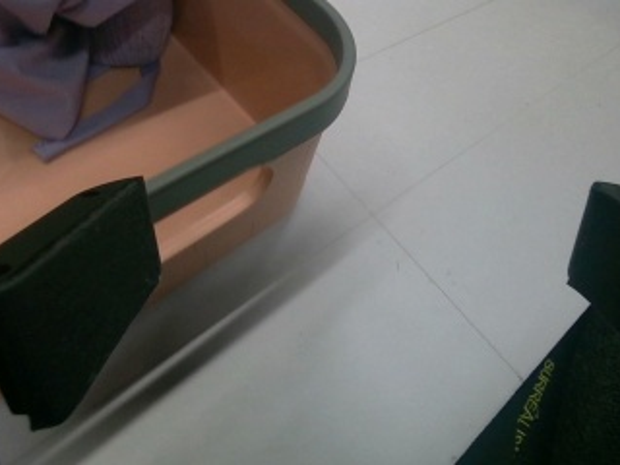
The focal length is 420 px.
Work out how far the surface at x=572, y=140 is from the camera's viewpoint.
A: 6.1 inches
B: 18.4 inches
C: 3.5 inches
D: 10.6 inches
D
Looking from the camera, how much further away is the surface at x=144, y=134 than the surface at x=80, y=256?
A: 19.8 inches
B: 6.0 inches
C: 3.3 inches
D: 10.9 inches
B
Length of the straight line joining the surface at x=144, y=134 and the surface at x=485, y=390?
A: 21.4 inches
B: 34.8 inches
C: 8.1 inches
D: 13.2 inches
C
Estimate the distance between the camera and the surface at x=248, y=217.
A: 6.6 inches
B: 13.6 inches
A
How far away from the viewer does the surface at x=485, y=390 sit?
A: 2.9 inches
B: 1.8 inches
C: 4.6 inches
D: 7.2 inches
D
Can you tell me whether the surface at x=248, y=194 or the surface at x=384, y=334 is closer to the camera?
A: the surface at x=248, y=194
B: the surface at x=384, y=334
A
